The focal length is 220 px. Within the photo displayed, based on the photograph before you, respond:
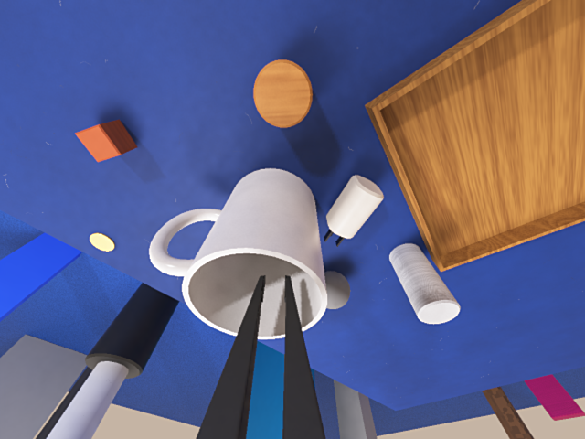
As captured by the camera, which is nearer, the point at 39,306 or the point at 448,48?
the point at 448,48

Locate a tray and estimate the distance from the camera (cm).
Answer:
(493,133), 16.0 cm

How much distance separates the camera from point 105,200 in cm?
20.3

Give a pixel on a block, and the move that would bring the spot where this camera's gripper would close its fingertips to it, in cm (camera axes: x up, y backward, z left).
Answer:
(107, 140), offset (9.4, -0.8, 11.8)

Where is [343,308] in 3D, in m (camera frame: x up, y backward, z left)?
(-0.119, -0.288, -0.068)

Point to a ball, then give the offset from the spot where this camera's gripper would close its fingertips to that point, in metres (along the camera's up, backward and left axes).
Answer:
[336,290], offset (-0.033, -0.074, -0.056)

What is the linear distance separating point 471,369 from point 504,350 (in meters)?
0.072

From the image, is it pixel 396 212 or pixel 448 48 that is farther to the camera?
pixel 396 212

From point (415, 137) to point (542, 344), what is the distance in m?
0.414

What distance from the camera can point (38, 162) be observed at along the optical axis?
0.184 metres

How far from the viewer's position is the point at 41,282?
1.170 metres

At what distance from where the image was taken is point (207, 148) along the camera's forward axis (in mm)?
174

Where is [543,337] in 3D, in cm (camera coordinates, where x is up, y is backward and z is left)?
(-17.2, -31.5, -36.7)

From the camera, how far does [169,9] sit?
12.8 cm

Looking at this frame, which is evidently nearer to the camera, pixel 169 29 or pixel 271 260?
pixel 169 29

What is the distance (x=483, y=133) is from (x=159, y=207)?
0.913ft

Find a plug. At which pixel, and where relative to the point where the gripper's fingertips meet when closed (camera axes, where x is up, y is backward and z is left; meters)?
(353, 208), offset (0.047, -0.024, -0.059)

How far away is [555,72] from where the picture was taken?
13.8 cm

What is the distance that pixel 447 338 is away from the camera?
324mm

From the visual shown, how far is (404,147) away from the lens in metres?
0.167

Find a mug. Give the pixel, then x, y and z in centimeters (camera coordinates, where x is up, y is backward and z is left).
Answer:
[252,227], at (-0.4, -11.2, 2.1)

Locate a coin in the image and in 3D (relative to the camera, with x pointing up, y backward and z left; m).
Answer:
(102, 241), at (-0.024, -0.230, 0.202)

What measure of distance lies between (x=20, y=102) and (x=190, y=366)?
285.9 cm
